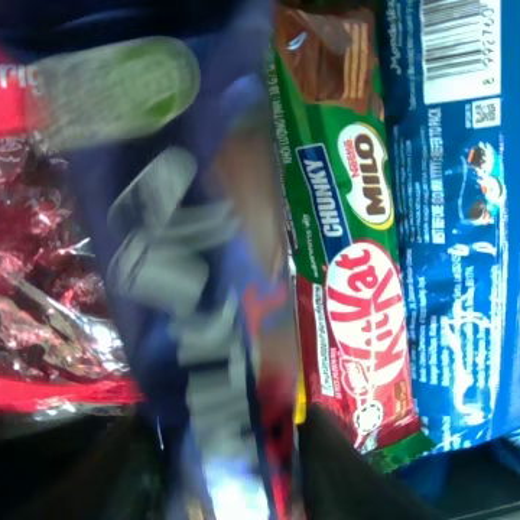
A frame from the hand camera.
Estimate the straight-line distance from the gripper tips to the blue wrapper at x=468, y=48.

Close to 0.102 m.

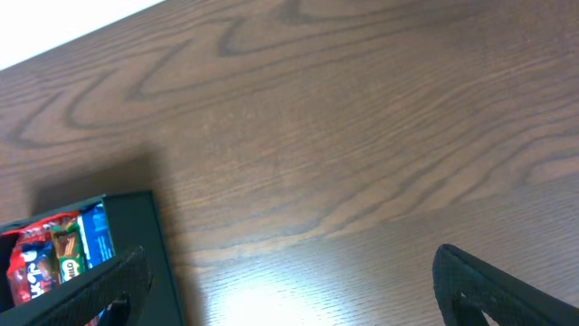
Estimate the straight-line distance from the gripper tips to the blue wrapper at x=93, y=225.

Close to 0.302 m.

